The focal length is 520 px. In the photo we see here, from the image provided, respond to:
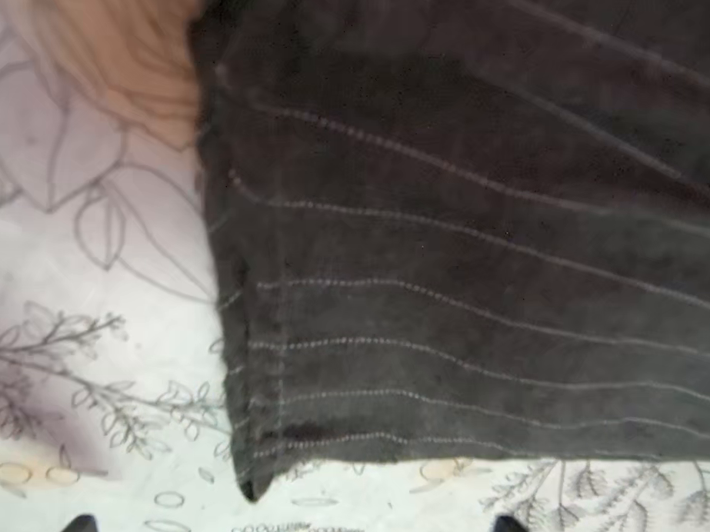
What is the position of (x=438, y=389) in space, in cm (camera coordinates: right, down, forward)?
(1.4, 2.1, 9.8)

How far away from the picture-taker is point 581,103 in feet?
0.21

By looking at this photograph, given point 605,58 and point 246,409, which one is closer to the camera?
point 605,58

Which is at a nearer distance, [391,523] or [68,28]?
[68,28]

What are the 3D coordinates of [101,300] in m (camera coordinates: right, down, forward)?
(-0.038, 0.005, 0.073)

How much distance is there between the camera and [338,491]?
119mm

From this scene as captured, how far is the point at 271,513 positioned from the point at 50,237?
0.08 m

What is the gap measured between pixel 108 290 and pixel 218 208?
0.068 ft

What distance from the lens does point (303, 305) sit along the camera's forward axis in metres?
0.08

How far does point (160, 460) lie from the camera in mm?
99

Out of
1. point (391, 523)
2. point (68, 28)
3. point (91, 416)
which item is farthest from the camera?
point (391, 523)

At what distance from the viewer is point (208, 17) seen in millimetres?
53

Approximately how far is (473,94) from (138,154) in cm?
4.1

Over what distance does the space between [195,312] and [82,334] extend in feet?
0.06

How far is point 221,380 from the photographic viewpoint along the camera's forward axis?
89 millimetres

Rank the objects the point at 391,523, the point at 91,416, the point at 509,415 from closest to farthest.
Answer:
the point at 91,416
the point at 509,415
the point at 391,523

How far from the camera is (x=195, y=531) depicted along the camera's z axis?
11.8cm

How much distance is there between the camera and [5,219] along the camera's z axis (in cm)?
6.1

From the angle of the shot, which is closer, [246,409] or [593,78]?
[593,78]

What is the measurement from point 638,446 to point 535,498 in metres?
0.03

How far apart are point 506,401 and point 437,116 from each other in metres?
0.06

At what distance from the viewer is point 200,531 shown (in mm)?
118

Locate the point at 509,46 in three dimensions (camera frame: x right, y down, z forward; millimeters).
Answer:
(17, -23, 58)
